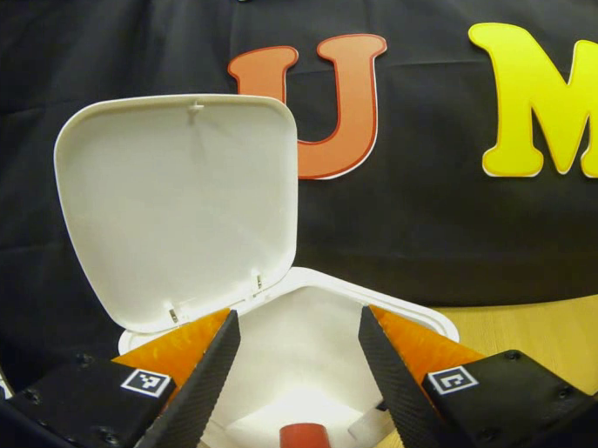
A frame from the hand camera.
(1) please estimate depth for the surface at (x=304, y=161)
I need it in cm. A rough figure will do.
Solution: 47
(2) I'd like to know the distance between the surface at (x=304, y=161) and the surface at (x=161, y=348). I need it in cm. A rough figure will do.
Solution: 42
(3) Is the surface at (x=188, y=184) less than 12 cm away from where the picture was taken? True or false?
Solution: False
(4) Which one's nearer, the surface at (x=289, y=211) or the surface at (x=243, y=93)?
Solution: surface at (x=289, y=211)
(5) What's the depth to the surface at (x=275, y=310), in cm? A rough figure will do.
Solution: 25
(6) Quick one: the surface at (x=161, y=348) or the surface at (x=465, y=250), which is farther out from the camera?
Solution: surface at (x=465, y=250)
